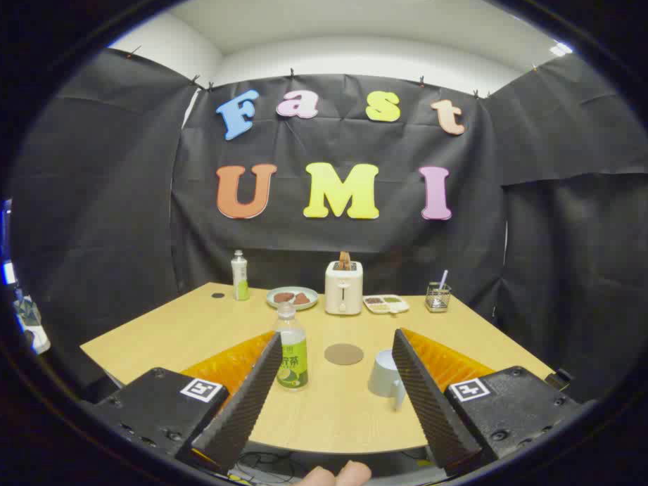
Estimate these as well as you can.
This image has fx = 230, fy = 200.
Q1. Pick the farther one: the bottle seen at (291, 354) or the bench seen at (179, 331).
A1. The bench

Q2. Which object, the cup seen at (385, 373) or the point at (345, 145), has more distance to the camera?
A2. The point at (345, 145)

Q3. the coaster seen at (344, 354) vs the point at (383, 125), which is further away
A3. The point at (383, 125)

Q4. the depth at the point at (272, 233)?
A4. Approx. 1.03m

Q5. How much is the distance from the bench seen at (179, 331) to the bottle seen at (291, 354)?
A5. Approx. 0.39m

